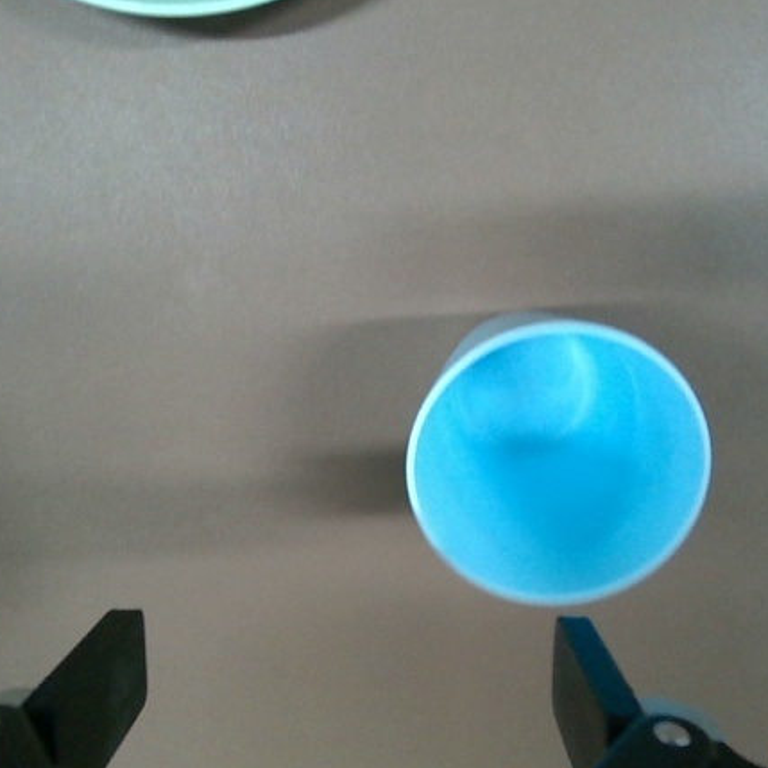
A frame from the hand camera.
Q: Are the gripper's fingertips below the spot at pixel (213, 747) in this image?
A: No.
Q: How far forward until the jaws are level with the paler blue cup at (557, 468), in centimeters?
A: Only counting the approach direction, the paler blue cup at (557, 468) is forward of the fingertip plane by 8.6 centimeters.
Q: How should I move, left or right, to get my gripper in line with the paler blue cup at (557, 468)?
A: To bring the tool in line with the paler blue cup at (557, 468), nudge it right.
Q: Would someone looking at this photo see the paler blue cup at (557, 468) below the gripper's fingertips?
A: No.
